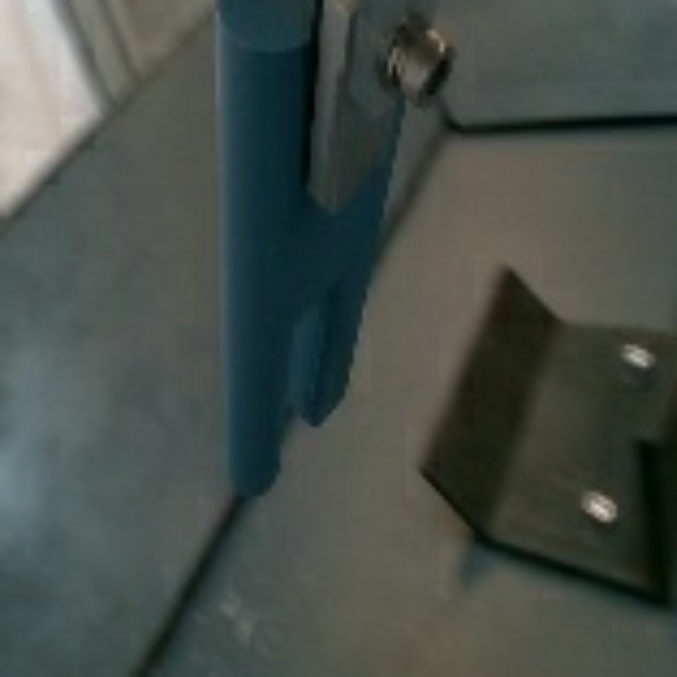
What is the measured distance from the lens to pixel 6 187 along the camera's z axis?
1.671ft

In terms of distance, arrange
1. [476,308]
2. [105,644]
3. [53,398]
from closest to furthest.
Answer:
1. [105,644]
2. [53,398]
3. [476,308]

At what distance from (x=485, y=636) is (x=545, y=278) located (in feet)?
0.628

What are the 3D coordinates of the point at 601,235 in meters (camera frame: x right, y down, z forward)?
(0.167, -0.051, 0.453)

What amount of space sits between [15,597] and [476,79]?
45.7cm

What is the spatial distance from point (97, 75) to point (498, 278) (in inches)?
14.20

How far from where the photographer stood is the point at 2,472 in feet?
1.199

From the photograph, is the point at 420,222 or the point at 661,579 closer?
the point at 661,579

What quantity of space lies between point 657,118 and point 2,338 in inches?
18.13

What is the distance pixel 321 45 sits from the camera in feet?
0.393

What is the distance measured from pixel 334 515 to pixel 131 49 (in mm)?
352

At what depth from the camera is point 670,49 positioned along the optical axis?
19.46 inches

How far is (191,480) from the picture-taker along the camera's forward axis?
40.4cm

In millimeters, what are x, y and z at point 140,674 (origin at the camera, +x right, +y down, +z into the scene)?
(-107, 136, 365)

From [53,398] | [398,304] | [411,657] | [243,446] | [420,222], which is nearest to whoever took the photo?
[243,446]

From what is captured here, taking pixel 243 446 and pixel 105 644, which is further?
pixel 105 644

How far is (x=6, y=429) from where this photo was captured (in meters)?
0.374

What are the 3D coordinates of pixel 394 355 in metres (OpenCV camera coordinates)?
(0.035, 0.008, 0.453)

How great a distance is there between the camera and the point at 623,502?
0.330 metres

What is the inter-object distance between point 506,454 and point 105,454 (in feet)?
0.733

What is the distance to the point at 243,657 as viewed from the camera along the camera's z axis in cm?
35.5

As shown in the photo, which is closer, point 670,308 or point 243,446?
point 243,446

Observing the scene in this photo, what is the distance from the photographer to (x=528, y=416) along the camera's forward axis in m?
0.376
